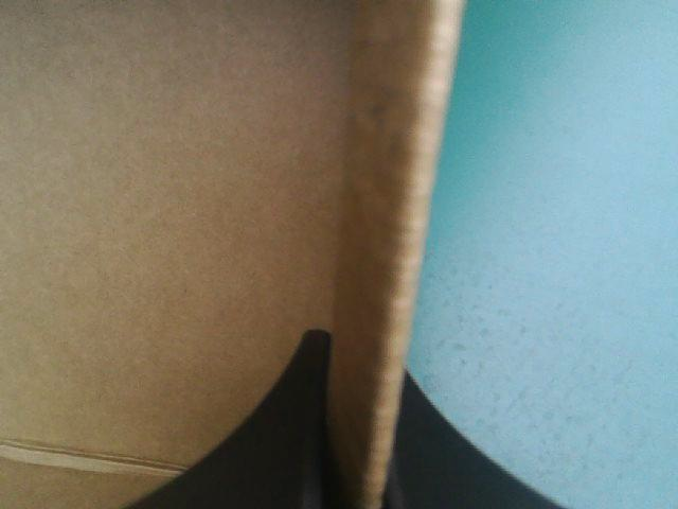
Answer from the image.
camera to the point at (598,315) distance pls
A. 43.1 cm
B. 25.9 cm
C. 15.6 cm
B. 25.9 cm
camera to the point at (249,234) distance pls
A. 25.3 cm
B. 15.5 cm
B. 15.5 cm
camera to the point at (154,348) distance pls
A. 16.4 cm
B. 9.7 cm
A. 16.4 cm
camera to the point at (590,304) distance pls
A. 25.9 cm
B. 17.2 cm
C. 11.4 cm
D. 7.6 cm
A. 25.9 cm
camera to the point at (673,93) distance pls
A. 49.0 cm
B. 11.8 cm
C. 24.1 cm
C. 24.1 cm
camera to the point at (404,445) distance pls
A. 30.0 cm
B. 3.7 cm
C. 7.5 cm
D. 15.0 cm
C. 7.5 cm
